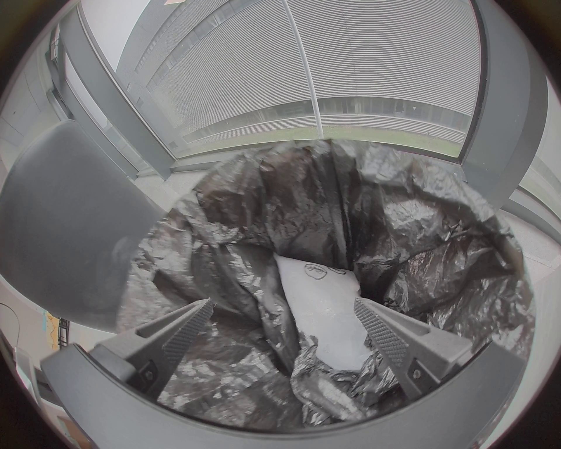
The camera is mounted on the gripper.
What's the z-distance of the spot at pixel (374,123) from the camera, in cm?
Maybe 31.1 cm.
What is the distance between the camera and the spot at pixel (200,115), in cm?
Estimated at 50.4 cm.
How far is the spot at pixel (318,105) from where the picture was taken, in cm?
Around 33.7 cm.
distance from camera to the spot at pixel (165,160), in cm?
82.8 cm or so.
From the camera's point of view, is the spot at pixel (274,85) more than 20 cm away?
Yes.
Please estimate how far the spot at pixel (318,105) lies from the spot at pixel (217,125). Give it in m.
About 0.422 m, straight-line.
